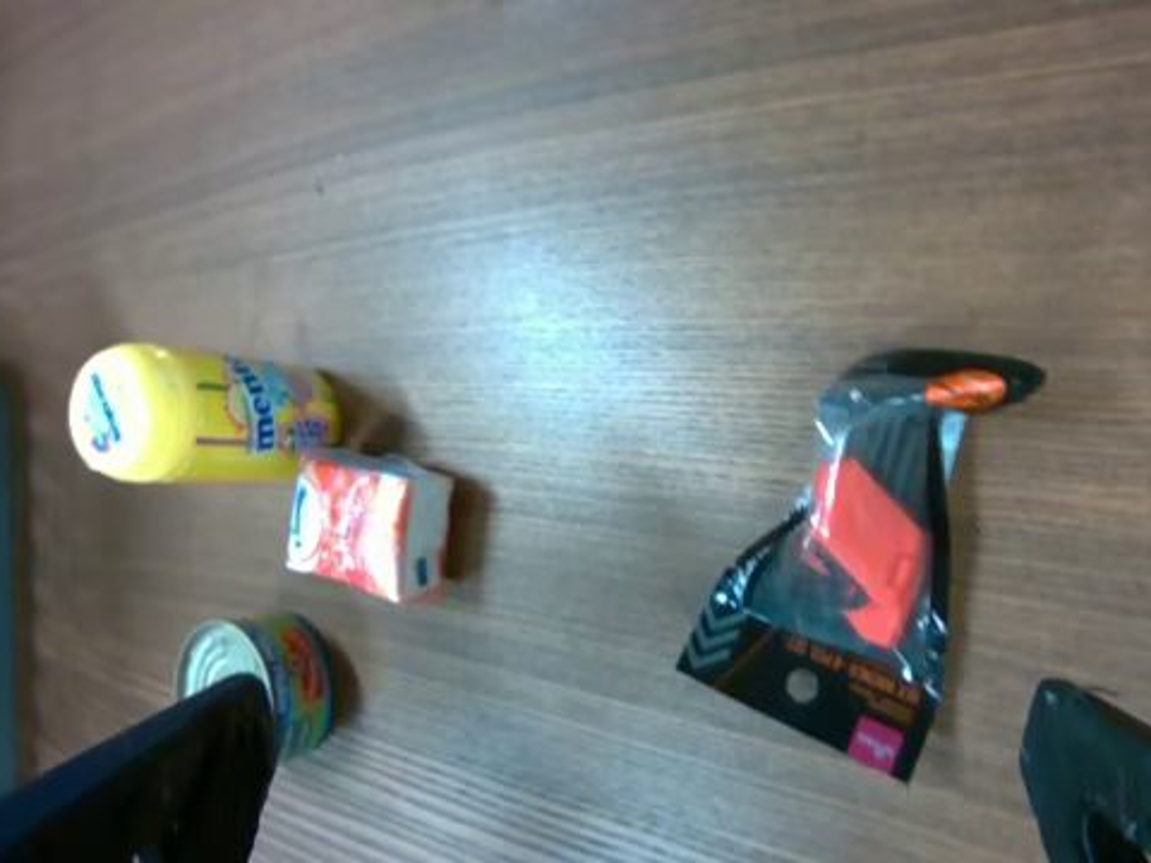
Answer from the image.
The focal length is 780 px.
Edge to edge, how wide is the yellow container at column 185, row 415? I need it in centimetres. about 5.3 centimetres
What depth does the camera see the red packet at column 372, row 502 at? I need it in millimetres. about 314 millimetres
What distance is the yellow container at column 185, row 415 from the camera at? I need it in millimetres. about 304 millimetres
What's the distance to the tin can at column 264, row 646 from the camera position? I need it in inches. about 13.7 inches
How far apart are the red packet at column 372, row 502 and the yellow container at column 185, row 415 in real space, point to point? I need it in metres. about 0.079 metres
